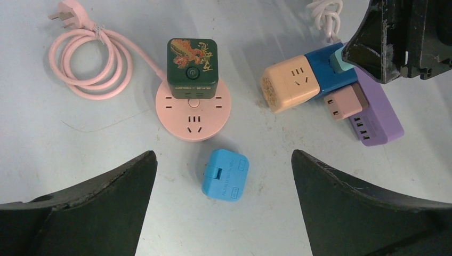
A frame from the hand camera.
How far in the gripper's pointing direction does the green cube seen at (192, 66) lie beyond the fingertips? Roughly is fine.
131mm.
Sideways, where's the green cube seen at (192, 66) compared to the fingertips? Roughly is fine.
Left 35mm.
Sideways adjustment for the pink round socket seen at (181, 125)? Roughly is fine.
Left 57mm.
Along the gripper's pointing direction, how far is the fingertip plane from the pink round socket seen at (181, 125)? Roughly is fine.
112mm.
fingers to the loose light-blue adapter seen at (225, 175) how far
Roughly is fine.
157mm.
